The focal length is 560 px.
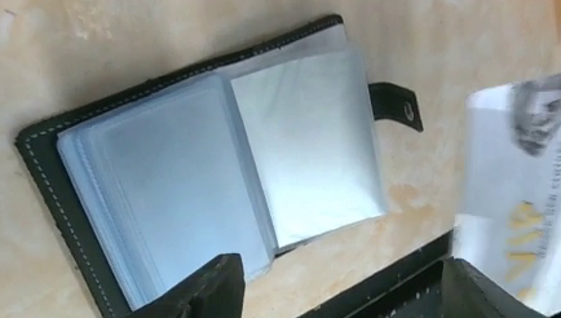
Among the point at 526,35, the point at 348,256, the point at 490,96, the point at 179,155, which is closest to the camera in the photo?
the point at 490,96

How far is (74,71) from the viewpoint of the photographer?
0.215 metres

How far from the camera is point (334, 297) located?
0.324 meters

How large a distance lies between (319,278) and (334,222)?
0.045 m

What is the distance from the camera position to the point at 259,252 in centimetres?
26.7

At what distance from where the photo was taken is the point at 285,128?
25.9 cm

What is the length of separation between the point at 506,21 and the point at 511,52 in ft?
0.078

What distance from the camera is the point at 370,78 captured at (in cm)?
31.0

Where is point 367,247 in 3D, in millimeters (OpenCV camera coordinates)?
(53, 54, 331)

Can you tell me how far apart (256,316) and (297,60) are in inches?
5.19

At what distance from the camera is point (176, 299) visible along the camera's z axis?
109mm

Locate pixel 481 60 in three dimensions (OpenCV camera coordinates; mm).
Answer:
(135, -66, 367)

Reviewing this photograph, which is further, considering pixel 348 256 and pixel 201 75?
pixel 348 256

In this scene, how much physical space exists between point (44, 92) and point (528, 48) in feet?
1.085

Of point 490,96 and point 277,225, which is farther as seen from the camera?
point 277,225

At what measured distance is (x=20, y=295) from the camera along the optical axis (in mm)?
216

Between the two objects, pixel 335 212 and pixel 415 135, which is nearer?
pixel 335 212

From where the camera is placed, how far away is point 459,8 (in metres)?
0.343

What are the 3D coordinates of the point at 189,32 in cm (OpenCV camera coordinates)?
(-3.7, -5.1, 23.9)

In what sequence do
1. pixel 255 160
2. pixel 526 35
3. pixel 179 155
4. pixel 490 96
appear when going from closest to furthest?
pixel 490 96
pixel 179 155
pixel 255 160
pixel 526 35

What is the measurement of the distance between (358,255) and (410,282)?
0.065 meters

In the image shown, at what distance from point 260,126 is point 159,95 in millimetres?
49

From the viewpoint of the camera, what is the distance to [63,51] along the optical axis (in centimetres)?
21.2
